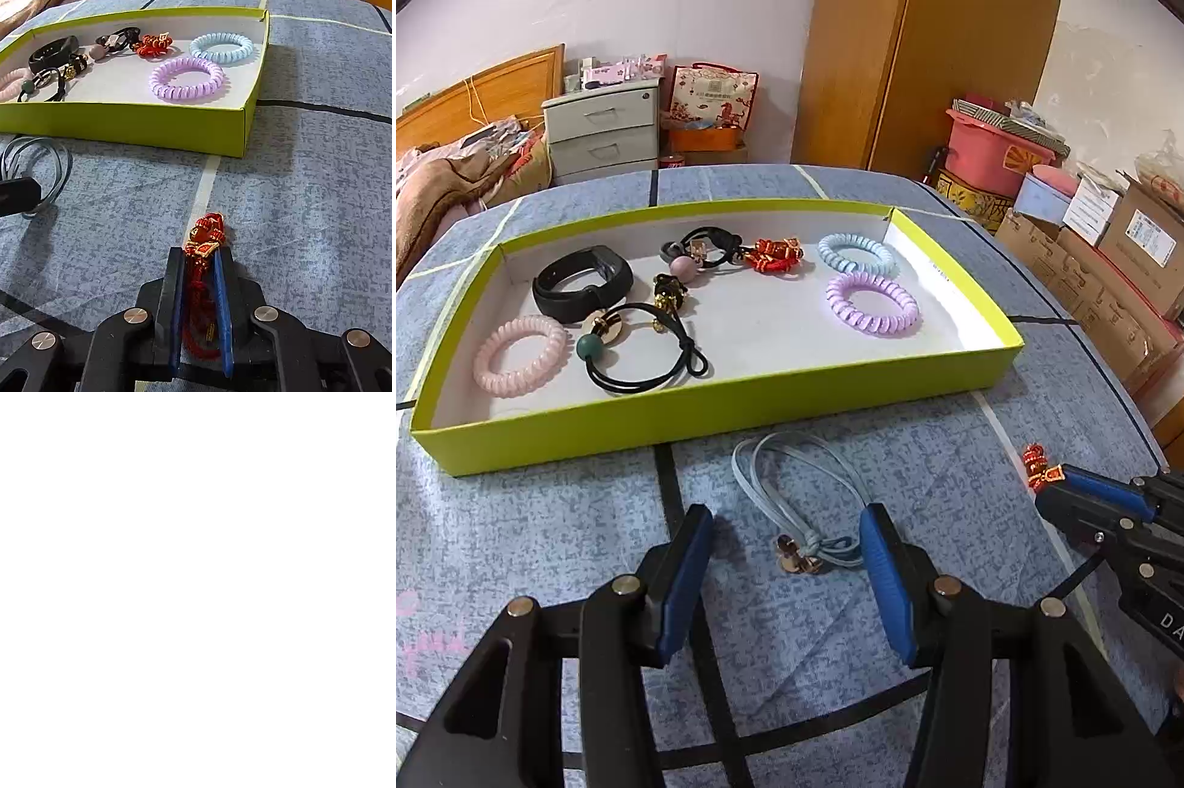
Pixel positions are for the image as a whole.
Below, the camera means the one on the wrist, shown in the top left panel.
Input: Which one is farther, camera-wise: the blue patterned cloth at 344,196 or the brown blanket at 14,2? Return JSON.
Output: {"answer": "brown blanket"}
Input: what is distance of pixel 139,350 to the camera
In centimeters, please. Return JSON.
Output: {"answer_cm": 7.0}
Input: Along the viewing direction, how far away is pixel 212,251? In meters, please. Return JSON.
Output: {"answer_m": 0.121}
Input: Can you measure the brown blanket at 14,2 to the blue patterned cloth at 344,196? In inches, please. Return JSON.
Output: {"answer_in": 55.5}
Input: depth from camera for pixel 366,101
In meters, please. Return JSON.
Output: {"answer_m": 0.178}
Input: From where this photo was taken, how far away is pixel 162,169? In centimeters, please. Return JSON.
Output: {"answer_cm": 16.2}
